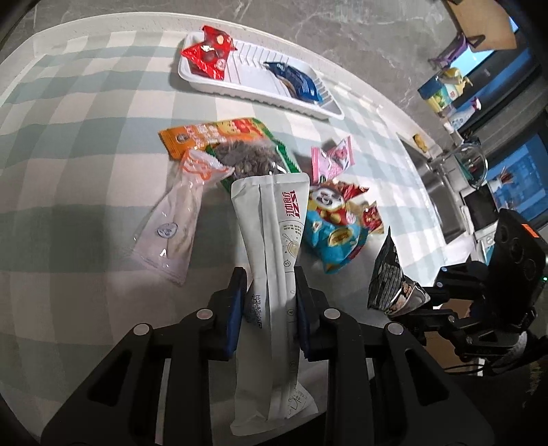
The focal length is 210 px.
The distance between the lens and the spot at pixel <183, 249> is 15.0cm.
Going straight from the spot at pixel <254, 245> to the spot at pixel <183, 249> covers 7.2cm.
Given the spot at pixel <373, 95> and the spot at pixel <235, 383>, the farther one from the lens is the spot at pixel <373, 95>.
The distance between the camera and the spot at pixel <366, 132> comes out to 41.8cm.
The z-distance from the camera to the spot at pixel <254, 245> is 10.8cm.
